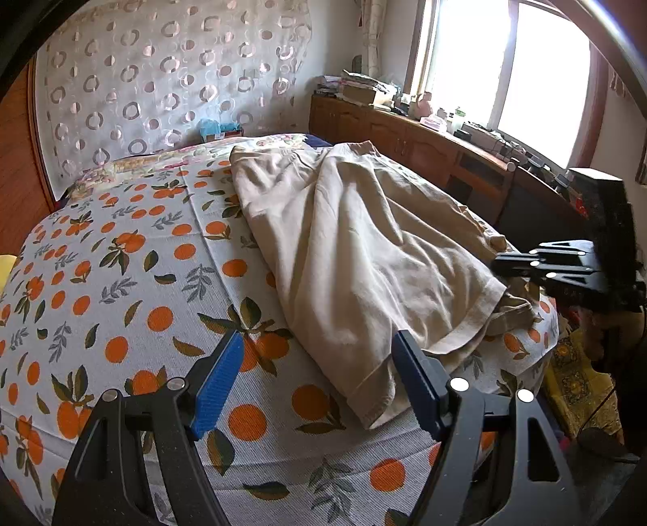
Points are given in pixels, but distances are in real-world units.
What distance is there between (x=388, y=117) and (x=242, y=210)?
1.545m

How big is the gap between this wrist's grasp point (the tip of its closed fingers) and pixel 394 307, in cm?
5.5

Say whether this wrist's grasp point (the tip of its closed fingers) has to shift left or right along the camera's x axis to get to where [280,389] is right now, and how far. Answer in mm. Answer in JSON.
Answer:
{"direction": "left", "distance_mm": 20}

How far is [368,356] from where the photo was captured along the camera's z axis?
11.9 centimetres

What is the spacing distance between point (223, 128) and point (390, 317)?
1.969 metres

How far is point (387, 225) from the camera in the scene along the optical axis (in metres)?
0.225

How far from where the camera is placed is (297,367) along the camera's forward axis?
13.8 centimetres

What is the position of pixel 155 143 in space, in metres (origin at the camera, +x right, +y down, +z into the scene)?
(-1.222, -0.978, 1.423)

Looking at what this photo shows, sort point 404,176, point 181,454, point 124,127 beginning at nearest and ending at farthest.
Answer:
point 181,454, point 404,176, point 124,127

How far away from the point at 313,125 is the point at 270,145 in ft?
3.360

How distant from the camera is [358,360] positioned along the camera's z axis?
0.395 ft

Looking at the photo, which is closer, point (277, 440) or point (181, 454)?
point (181, 454)

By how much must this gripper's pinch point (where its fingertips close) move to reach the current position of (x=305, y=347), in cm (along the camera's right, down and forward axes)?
(-0.6, 0.9, 1.2)

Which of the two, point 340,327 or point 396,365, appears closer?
point 396,365

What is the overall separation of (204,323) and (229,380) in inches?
2.64

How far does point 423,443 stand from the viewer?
0.356ft

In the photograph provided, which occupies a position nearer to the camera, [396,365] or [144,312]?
[396,365]

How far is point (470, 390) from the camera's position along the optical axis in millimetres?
66

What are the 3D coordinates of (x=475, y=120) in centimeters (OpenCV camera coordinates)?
(108.1, -103.9, 121.7)

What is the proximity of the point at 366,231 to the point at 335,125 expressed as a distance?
75.77 inches

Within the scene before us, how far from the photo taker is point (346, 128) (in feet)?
5.474

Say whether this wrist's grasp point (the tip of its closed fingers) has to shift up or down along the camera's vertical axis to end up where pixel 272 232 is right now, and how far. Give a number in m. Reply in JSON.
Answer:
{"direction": "up", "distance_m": 0.067}

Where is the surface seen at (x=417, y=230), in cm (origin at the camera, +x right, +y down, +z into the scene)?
(10.0, -4.2, 23.2)

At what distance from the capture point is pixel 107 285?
15.1 cm

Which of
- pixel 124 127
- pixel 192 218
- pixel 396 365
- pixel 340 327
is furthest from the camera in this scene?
pixel 124 127

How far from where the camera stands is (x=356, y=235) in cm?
19.1

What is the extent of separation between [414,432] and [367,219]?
0.179 meters
